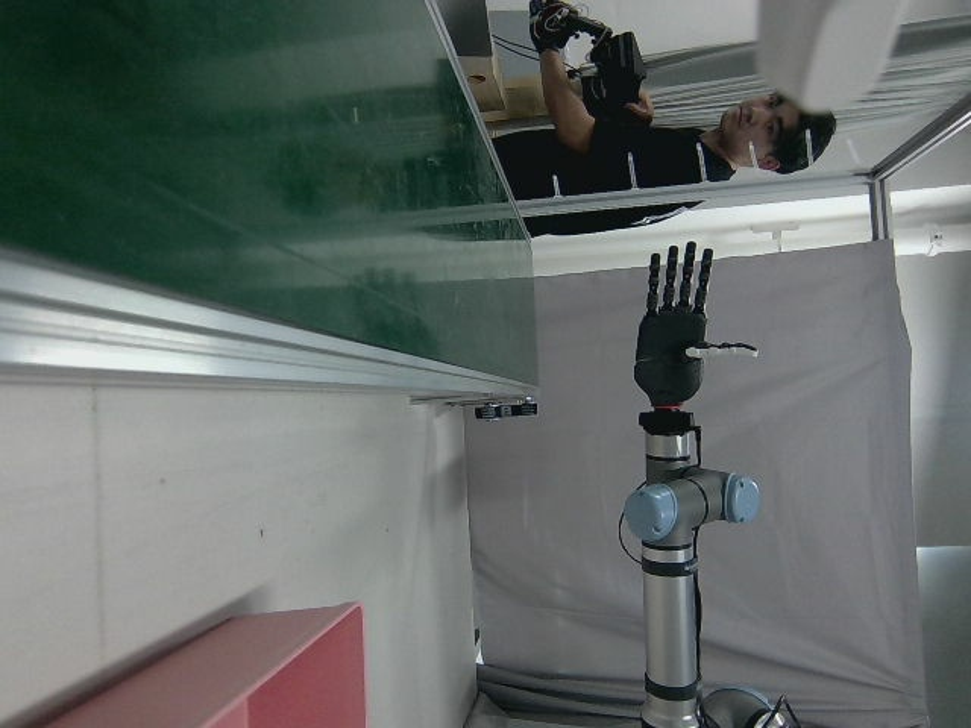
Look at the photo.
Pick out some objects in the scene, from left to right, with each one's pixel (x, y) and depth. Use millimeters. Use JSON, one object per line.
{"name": "pink box", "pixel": [301, 668], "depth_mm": 578}
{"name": "green chalkboard", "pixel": [316, 166], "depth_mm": 257}
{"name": "gray curtain", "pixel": [813, 601], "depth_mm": 1460}

